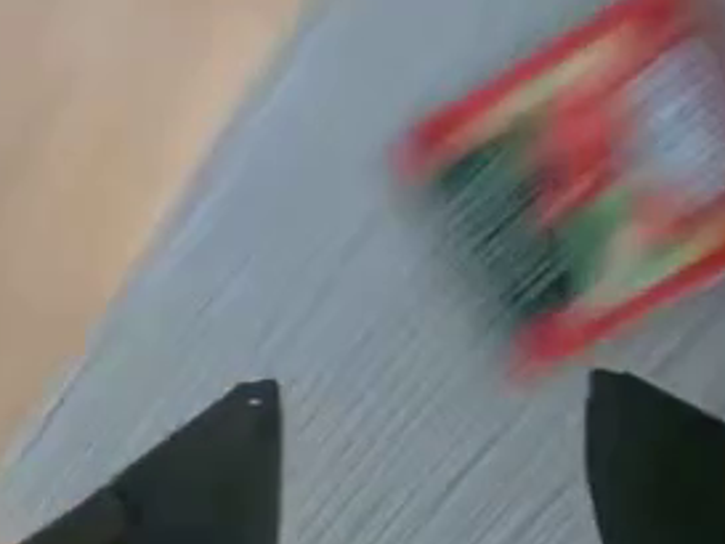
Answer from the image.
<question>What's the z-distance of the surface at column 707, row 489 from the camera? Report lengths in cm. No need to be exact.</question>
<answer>Approx. 8 cm</answer>
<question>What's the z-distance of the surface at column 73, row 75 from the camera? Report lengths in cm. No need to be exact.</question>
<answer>Approx. 23 cm</answer>
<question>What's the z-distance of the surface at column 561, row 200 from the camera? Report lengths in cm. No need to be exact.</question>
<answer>Approx. 20 cm</answer>
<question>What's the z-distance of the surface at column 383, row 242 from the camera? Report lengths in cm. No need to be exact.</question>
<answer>Approx. 21 cm</answer>
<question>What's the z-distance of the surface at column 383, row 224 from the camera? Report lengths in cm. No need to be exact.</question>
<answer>Approx. 21 cm</answer>
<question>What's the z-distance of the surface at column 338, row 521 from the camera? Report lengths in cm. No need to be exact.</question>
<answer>Approx. 23 cm</answer>
